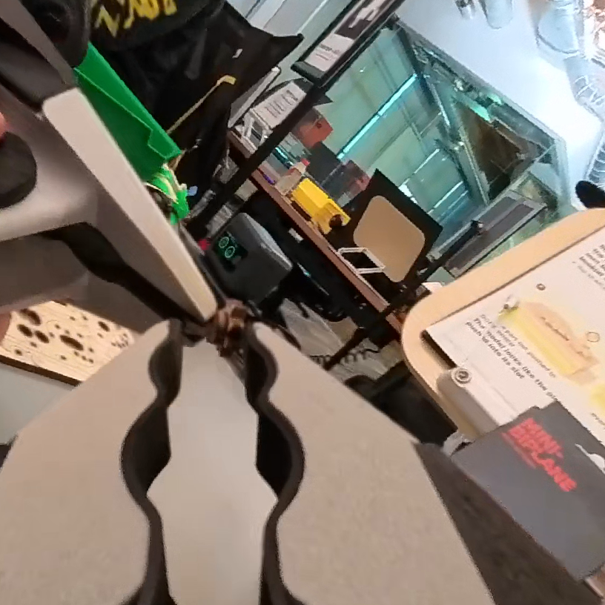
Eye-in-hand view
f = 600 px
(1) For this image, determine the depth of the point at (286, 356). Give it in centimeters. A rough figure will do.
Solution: 12 centimeters
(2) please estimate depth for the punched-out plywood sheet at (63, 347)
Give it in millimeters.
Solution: 301 millimeters
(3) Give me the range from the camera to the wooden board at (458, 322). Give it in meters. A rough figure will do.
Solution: 0.48 meters
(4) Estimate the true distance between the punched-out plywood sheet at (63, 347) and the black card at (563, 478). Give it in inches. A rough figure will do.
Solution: 12 inches
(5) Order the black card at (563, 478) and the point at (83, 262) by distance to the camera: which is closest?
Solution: the point at (83, 262)
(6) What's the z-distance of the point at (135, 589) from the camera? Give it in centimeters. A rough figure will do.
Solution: 6 centimeters
